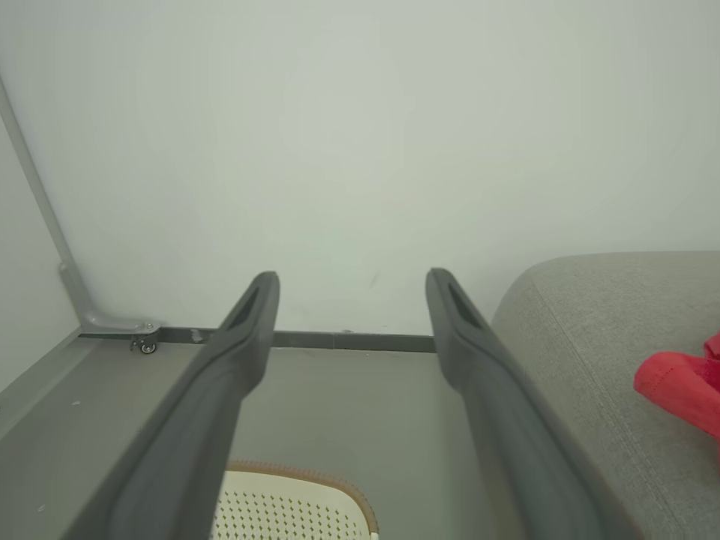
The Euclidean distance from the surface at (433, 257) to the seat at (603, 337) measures 0.445 m.
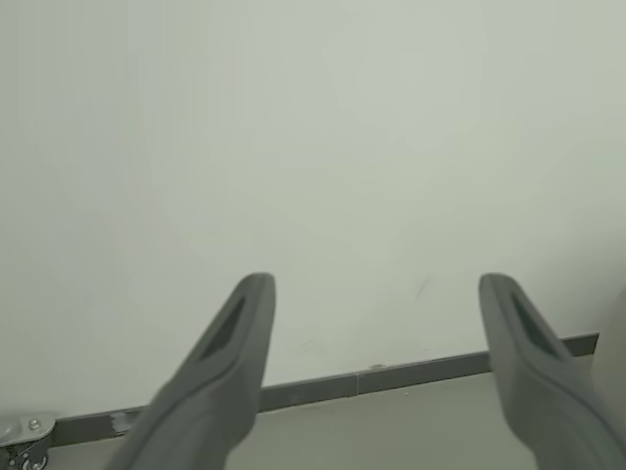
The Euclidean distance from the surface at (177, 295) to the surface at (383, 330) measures 0.341 m.
